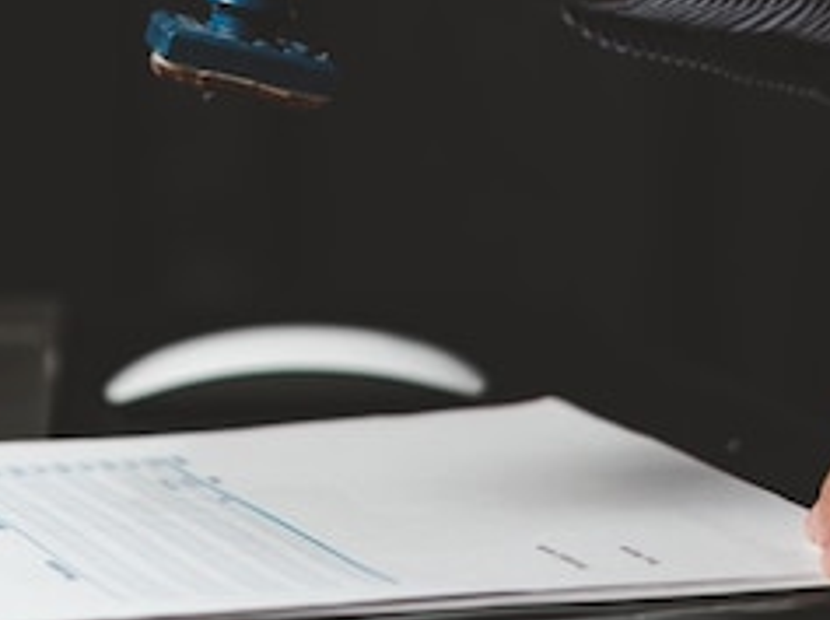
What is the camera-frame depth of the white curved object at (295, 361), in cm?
99.6
